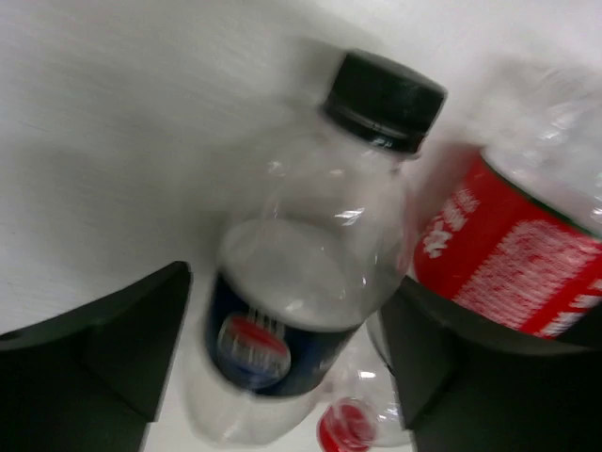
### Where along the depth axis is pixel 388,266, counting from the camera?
roughly 12 cm

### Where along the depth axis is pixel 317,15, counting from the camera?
roughly 11 cm

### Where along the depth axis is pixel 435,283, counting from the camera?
roughly 14 cm

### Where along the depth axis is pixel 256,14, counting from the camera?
roughly 11 cm

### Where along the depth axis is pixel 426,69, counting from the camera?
roughly 13 cm

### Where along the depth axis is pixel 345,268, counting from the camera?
roughly 11 cm

